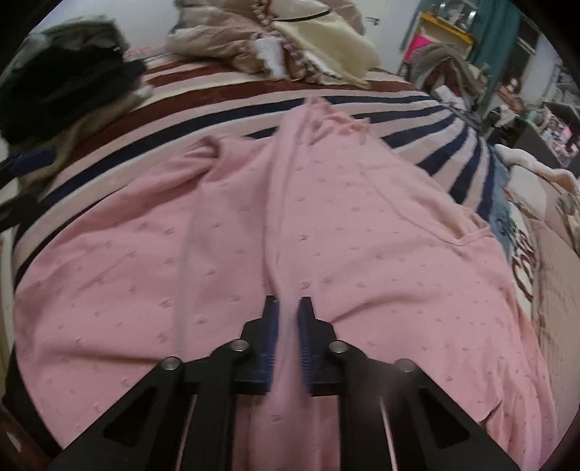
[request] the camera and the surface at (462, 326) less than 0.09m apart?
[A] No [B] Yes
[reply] [A] No
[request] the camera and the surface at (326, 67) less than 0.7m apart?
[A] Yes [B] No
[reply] [A] Yes
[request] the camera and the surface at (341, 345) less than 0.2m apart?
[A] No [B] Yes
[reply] [B] Yes
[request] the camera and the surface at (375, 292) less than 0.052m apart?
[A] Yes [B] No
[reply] [B] No
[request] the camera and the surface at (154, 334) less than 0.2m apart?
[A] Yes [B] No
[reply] [A] Yes
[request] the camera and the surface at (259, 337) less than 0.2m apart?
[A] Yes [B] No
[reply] [A] Yes
